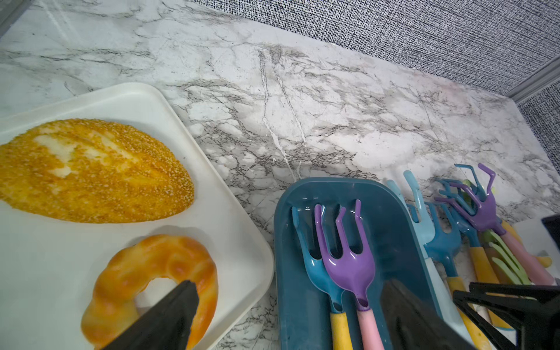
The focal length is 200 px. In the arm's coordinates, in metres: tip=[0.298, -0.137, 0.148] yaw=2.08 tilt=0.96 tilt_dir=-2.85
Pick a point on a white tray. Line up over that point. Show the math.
White tray: pixel (212, 181)
Where the gripper would land: (250, 284)
Gap right in the image ≈ -0.056 m
Gap up in the image ≈ 0.108 m
Image right, in the arm's axes = (cos(yaw), sin(yaw)) = (cos(2.08), sin(2.08)) = (-0.487, 0.873)
Image up, in the arm's axes = (-sin(yaw), cos(yaw)) = (-0.873, -0.487)
Move = gap right × image right + gap up × image up = -0.056 × (-0.487, 0.873) + 0.108 × (-0.873, -0.487) = (-0.067, -0.101) m
New position = tip + move = (0.298, -0.137) + (-0.067, -0.101) = (0.231, -0.238) m
Distance to move = √((-0.067)² + (-0.101)²) = 0.121 m
Lined up before the move (within 0.02 m)? 0.121 ≥ 0.02, so no
